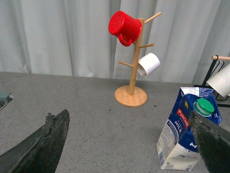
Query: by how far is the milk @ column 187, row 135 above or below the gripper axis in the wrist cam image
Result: Down 14.0 centimeters
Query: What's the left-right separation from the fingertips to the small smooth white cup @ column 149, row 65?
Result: Right 11.0 centimeters
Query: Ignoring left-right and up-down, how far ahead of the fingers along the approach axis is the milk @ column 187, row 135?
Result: 10.7 centimeters
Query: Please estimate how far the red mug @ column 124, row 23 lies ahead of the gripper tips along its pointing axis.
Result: 32.5 centimeters
